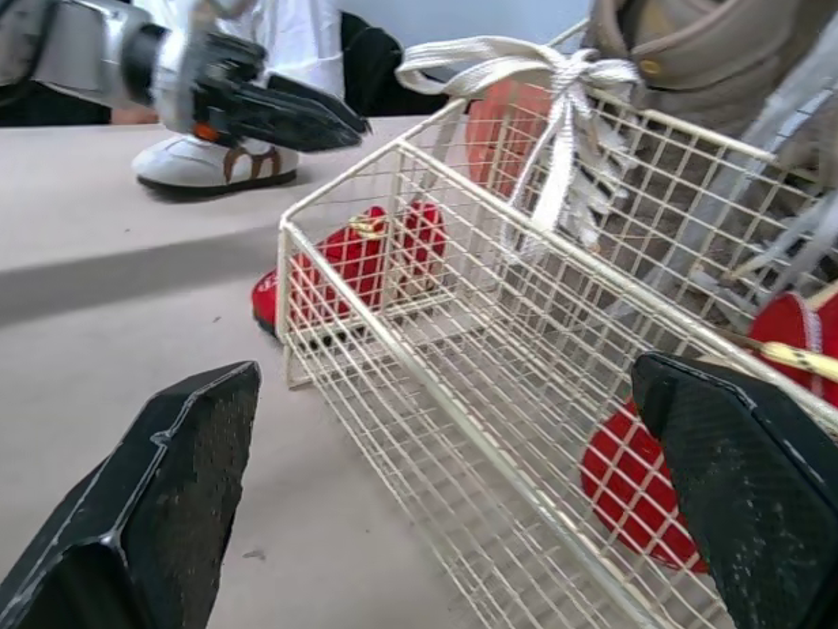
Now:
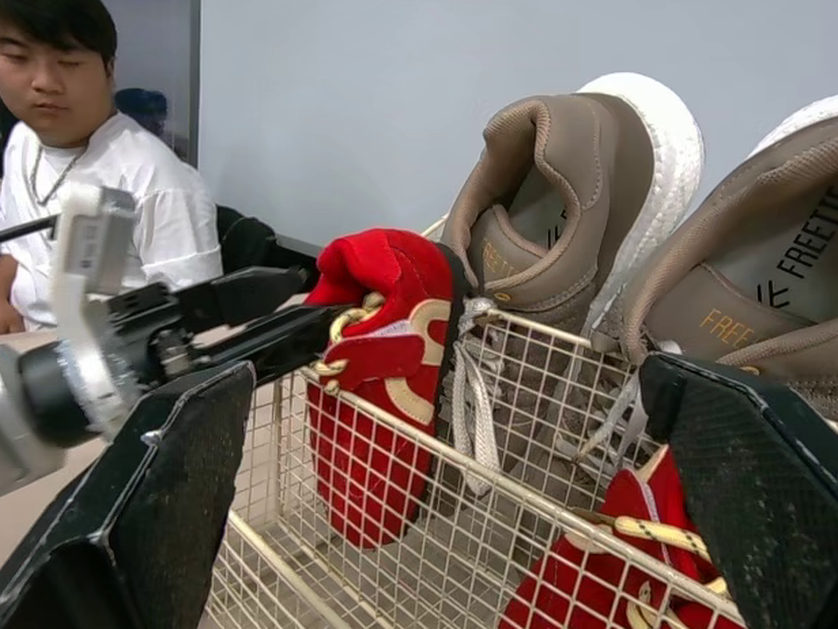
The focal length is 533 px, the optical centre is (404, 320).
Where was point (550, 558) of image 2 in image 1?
hidden
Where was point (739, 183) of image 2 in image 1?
out of view
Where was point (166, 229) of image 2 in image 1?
[290, 30]
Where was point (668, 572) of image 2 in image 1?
[820, 404]
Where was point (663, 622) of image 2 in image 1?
hidden
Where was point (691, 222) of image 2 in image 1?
out of view
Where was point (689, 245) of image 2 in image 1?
out of view
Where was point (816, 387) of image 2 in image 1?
out of view
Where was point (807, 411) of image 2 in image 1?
on the gripper
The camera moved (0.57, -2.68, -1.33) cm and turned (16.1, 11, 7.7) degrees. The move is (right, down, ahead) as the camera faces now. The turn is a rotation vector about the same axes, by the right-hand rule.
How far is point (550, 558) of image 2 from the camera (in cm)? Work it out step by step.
In image 1: hidden, so can't triangulate
Depth ≈ 19.9 cm
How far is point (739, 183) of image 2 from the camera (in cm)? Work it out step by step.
In image 1: out of view, so can't triangulate
Depth ≈ 18.7 cm
